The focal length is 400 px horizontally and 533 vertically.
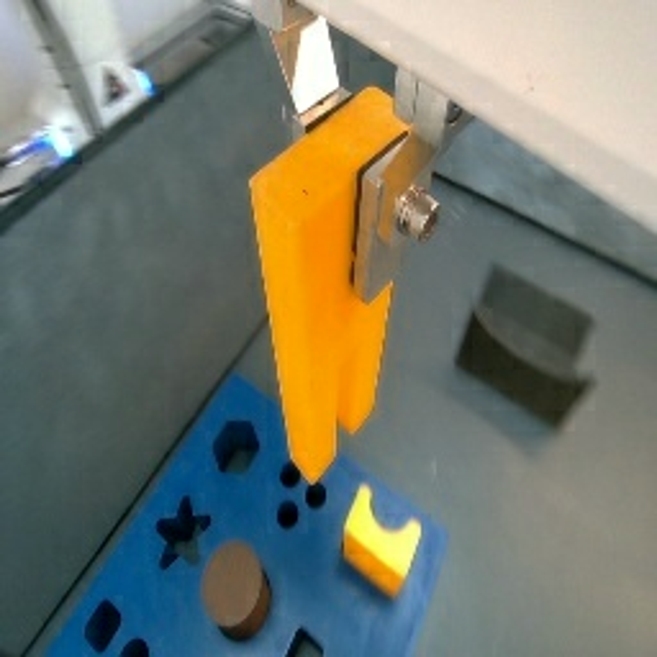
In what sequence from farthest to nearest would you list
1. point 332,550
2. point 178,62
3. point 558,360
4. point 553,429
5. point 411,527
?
point 178,62 → point 558,360 → point 553,429 → point 332,550 → point 411,527

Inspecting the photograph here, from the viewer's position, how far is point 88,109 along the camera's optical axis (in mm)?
497

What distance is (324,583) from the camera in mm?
312

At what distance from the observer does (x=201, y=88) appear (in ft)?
1.469

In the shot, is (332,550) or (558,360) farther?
(558,360)

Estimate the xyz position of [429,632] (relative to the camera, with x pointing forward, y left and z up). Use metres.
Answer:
(0.339, -0.093, -0.192)

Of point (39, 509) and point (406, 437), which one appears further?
point (406, 437)

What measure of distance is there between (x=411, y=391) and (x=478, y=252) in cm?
19.7

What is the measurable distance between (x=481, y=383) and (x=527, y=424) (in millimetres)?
56

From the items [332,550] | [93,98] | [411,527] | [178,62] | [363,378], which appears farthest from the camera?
[178,62]

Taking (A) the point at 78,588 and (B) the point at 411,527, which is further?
(A) the point at 78,588

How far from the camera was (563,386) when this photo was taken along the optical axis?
0.384 metres

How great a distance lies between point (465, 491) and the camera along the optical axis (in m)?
0.394

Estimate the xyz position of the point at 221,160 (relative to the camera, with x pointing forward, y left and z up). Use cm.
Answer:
(45.8, 11.3, 14.7)

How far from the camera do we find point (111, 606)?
0.314m

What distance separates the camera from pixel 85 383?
364 millimetres

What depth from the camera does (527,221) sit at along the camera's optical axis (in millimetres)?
566

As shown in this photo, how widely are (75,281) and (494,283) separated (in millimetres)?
450

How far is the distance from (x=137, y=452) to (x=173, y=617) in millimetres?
133

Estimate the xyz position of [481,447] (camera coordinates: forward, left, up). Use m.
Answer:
(0.415, -0.166, -0.091)

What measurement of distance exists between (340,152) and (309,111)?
15 millimetres

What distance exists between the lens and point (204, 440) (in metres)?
0.369

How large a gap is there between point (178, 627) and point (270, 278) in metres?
0.256
